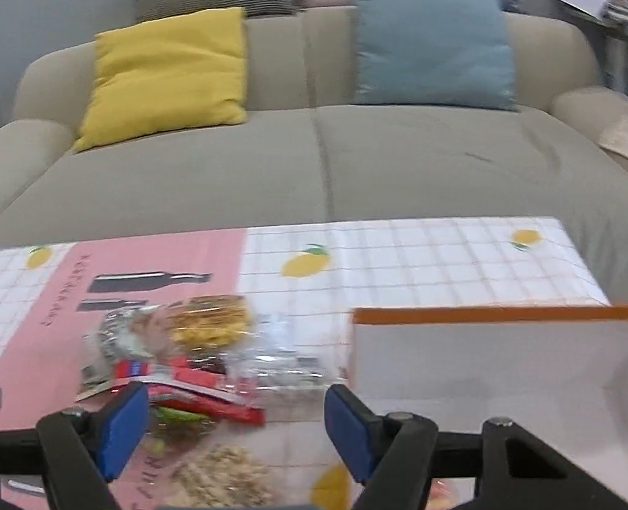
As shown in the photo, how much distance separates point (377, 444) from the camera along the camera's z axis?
0.316 ft

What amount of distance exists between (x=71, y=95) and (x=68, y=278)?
0.926 meters

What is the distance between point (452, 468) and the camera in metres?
0.081

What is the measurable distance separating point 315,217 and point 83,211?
43.3 cm

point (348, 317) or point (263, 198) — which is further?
point (263, 198)

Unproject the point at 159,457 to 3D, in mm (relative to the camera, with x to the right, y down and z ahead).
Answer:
(-134, 181, 364)

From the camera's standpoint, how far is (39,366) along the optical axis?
1.498 feet

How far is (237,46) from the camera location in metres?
1.148

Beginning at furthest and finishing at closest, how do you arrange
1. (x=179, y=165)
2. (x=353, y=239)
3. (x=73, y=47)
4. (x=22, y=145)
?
(x=73, y=47)
(x=22, y=145)
(x=179, y=165)
(x=353, y=239)

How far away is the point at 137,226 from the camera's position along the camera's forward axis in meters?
0.731

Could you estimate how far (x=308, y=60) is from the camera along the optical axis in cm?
124.4

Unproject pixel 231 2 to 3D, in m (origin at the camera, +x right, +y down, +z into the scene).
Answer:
(-0.215, -0.758, 1.206)

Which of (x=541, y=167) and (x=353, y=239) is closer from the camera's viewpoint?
(x=353, y=239)

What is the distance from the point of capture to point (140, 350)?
16.49 inches

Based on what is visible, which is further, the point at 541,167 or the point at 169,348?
the point at 541,167

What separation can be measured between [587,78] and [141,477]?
62.31 inches

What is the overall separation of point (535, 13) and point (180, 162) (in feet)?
4.357

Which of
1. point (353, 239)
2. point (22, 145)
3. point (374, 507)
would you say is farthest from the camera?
point (22, 145)

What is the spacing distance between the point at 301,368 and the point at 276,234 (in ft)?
0.935

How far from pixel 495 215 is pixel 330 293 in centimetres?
33.8

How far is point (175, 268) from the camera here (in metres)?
0.615

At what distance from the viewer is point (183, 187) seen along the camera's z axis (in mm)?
819

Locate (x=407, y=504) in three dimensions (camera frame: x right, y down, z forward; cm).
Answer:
(1.6, 3.8, 6.3)
